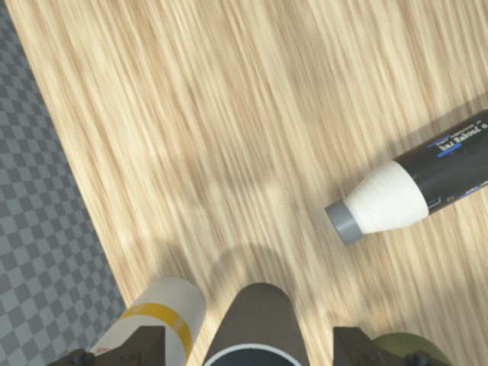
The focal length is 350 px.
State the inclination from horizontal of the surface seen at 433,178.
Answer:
11°
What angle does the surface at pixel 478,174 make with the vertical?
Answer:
72°
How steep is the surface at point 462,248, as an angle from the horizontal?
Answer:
0°
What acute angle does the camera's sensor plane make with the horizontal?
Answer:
8°
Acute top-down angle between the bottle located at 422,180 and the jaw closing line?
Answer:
30°
